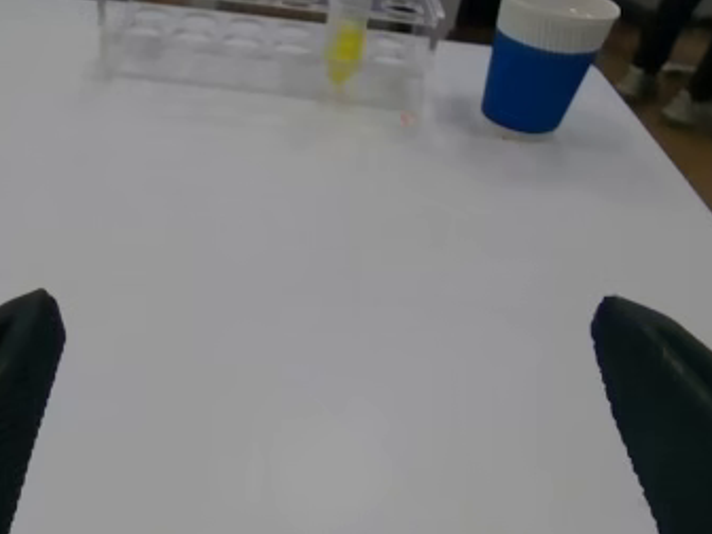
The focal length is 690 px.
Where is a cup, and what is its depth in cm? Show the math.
Location: (558, 20)
Edge pixels: (491, 50), (587, 67)
Span in pixels = sqrt((587 - 491)^2 + (67 - 50)^2) = 97 px
Real span: about 6.4 cm
Depth = focal length * real span / span in pixels = 690 * 6.4 / 97 = 45.5 cm
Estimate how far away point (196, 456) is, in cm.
26.7
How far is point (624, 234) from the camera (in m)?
0.416
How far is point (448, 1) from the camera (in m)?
1.659
